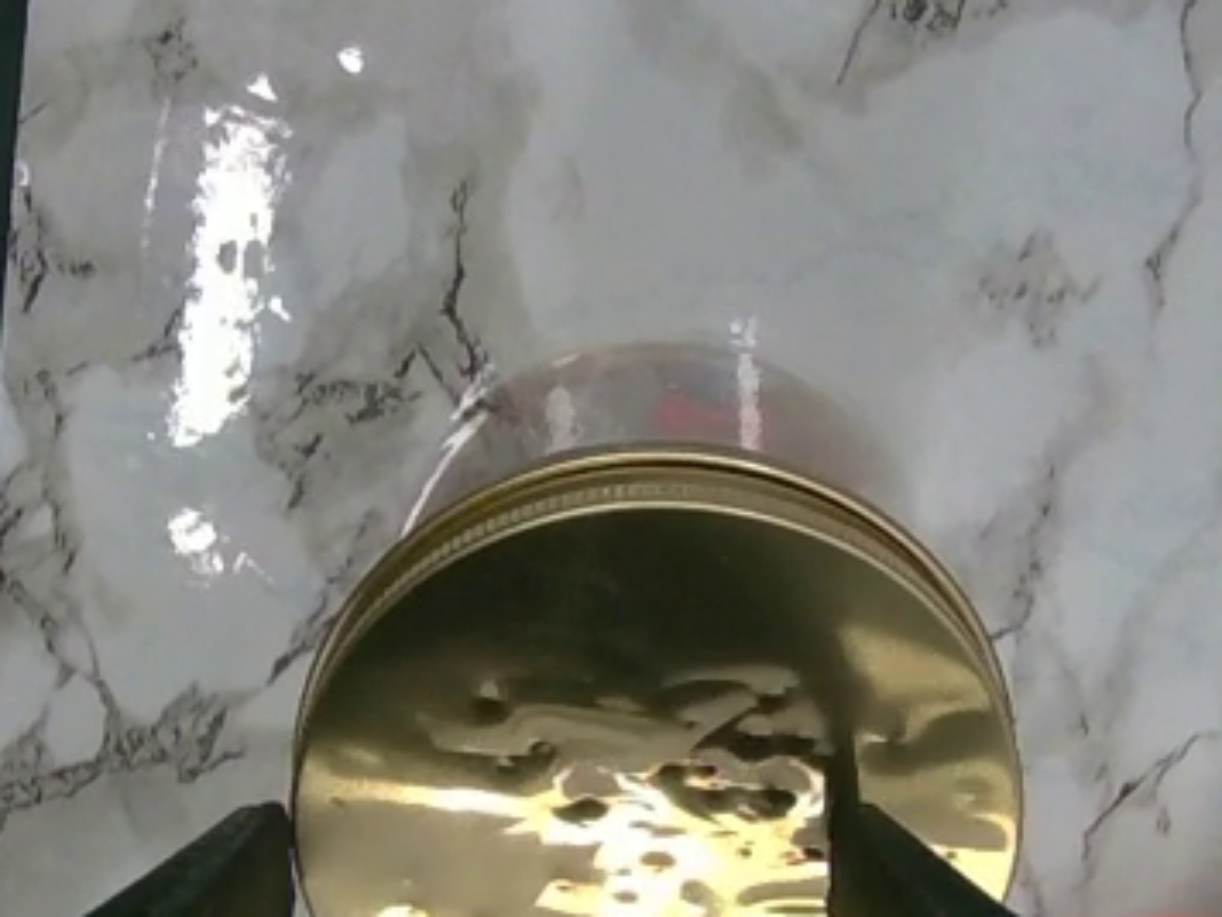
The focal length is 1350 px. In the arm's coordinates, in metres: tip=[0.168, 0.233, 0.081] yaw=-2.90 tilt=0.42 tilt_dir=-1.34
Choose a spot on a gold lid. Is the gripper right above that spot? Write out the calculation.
Gold lid: at (578, 705)
Spot straight below the gripper: (558, 837)
Gap right in the image ≈ 0.003 m
Gap up in the image ≈ 0.016 m
Image right, in the arm's axes = (cos(yaw), sin(yaw)) = (cos(-2.90), sin(-2.90)) = (-0.971, -0.239)
Image up, in the arm's axes = (-sin(yaw), cos(yaw)) = (0.239, -0.971)
Move = gap right × image right + gap up × image up = 0.003 × (-0.971, -0.239) + 0.016 × (0.239, -0.971) = (0.001, -0.016) m
New position = tip + move = (0.168, 0.233) + (0.001, -0.016) = (0.169, 0.217) m
Length of the move = √(0.001² + (-0.016)²) = 0.016 m
Lined up (within 0.02 m)? 0.016 < 0.02, so yes
